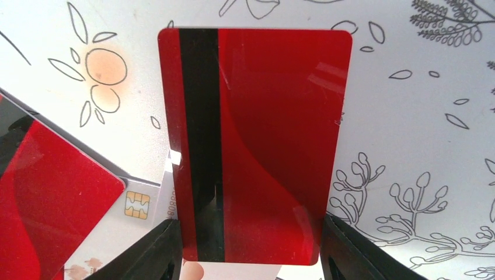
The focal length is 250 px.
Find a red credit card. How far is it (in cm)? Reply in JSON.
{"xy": [255, 80], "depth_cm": 7.2}
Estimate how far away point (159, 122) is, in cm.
8.1
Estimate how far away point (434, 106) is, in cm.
7.4
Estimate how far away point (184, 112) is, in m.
0.078
